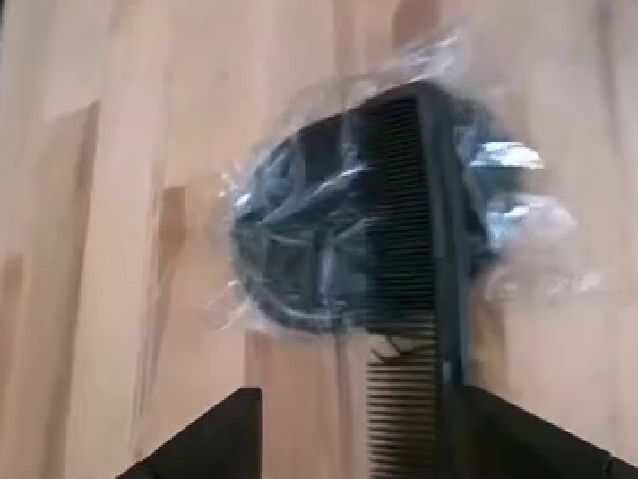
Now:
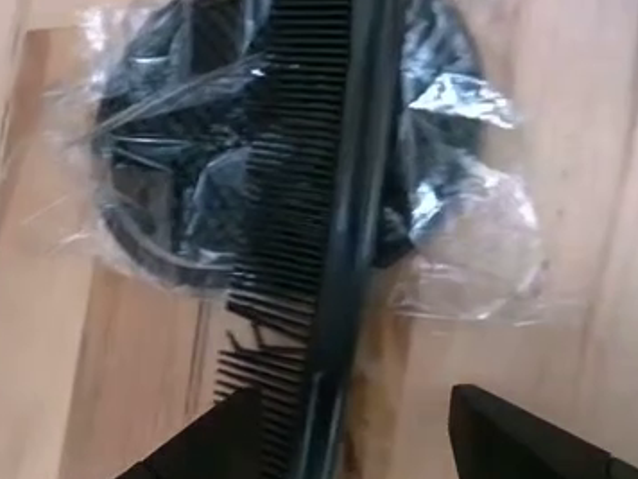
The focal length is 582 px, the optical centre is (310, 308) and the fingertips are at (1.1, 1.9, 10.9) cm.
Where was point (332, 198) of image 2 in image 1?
[430, 237]
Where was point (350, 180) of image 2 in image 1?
[441, 222]
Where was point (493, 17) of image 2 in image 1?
[510, 105]
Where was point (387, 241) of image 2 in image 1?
[476, 254]
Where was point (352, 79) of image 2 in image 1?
[427, 158]
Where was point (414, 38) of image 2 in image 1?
[462, 126]
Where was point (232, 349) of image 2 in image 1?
[376, 360]
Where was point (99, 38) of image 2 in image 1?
[231, 178]
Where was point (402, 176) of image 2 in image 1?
[476, 212]
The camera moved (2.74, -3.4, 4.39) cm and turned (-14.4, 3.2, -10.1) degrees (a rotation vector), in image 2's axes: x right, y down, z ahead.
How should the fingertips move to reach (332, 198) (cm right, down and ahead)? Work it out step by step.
In image 1: (430, 237)
Lens distortion: small
Without the rotation = (430, 237) rotated by (14.4, -3.2, 10.1) degrees = (427, 104)
Parallax in x = 427 − 332 = 95 px
Pixels from centre = 427 − 310 = 117 px
Depth = (focal length × move right − pixels from centre × move ahead) ÷ parallax = (582 × 2.74 − 117 × 4.39) ÷ 95 = (1594.68 − 513.63) ÷ 95 = 1081.05 ÷ 95 = 11.4 cm
Right of the camera = (x − centre x) × depth ÷ focal length = (332 − 310) × 11.4 ÷ 582 = 0.4 cm
Down from the camera = (y − centre y) × depth ÷ focal length = (198 − 308) × 11.4 ÷ 582 = -2.2 cm
From the fingertips = (right, down, depth) − fingertips = (0.4, -2.2, 11.4) − (1.1, 1.9, 10.9) = (-0.7, -4.1, 0.5) cm
Would the fingertips close on that exact spot? no
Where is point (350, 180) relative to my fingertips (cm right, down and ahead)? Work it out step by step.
In image 1: (441, 222)
Lens distortion: small
Without the rotation = (441, 222) rotated by (14.4, -3.2, 10.1) degrees = (442, 90)
Parallax in x = 442 − 350 = 92 px
Pixels from centre = 442 − 310 = 132 px
Depth = (focal length × move right − pixels from centre × move ahead) ÷ parallax = (582 × 2.74 − 132 × 4.39) ÷ 92 = (1594.68 − 579.48) ÷ 92 = 1015.2 ÷ 92 = 11.0 cm
Right of the camera = (x − centre x) × depth ÷ focal length = (350 − 310) × 11.0 ÷ 582 = 0.8 cm
Down from the camera = (y − centre y) × depth ÷ focal length = (180 − 308) × 11.0 ÷ 582 = -2.4 cm
From the fingertips = (right, down, depth) − fingertips = (0.8, -2.4, 11.0) − (1.1, 1.9, 10.9) = (-0.3, -4.3, 0.1) cm
Would the fingertips close on that exact spot? no
